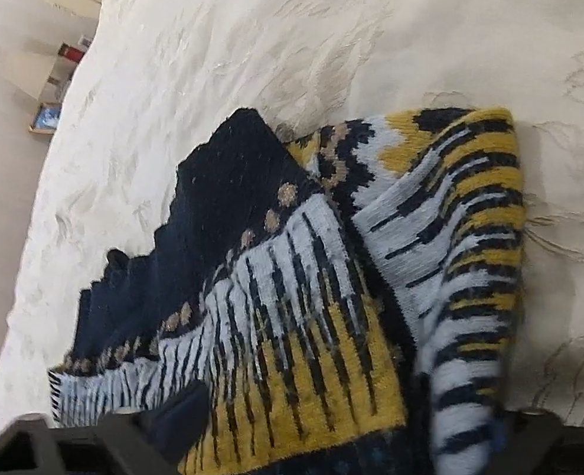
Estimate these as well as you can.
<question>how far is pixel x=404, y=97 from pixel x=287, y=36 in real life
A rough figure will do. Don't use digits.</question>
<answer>Thirteen centimetres.</answer>
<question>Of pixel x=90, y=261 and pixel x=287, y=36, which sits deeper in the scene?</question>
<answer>Pixel x=90, y=261.</answer>
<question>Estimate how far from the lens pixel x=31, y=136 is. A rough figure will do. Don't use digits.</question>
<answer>One hundred forty-seven centimetres.</answer>
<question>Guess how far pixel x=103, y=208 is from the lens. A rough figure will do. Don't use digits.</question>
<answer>Forty-six centimetres.</answer>
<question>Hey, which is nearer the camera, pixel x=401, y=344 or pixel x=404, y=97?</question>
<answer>Pixel x=401, y=344.</answer>
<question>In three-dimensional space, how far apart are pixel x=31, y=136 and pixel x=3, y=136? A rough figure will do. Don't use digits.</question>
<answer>Twelve centimetres.</answer>
